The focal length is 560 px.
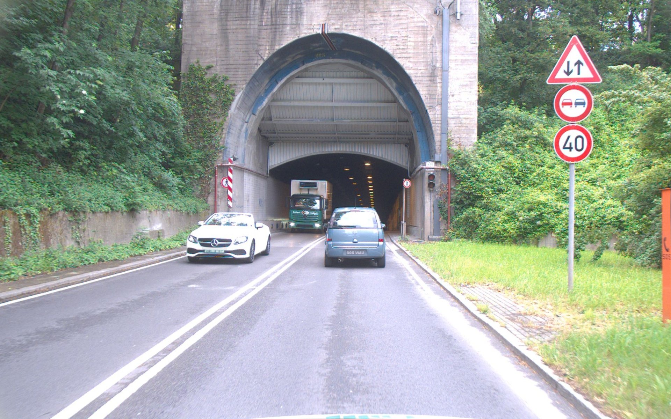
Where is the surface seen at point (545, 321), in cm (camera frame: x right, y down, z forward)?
(277, 150, 766)

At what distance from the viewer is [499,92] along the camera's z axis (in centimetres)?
3505

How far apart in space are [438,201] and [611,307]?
20.3m

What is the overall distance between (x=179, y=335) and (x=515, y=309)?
16.3 feet

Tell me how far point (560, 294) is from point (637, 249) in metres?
7.12

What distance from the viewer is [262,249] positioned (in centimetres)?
1762

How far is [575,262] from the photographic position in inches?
582

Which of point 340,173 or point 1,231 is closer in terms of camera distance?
point 1,231

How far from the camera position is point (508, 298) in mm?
9660

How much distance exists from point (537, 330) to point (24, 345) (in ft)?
19.9

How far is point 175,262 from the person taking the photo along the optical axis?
15915mm

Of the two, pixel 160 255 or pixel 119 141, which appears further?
pixel 119 141

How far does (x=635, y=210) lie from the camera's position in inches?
603

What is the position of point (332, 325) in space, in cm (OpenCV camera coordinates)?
(-11, 153, 756)

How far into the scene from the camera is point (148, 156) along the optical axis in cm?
2581

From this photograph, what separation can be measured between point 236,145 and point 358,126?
8213 mm

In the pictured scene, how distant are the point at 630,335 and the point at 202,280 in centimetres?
892

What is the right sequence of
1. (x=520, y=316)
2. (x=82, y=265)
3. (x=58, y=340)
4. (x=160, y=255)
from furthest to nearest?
1. (x=160, y=255)
2. (x=82, y=265)
3. (x=520, y=316)
4. (x=58, y=340)

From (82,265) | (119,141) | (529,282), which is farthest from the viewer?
(119,141)

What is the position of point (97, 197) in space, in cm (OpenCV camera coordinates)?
(-735, -26, 1705)

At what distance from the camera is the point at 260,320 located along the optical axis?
7.82m

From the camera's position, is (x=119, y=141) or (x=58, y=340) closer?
(x=58, y=340)

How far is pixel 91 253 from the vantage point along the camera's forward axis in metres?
14.2
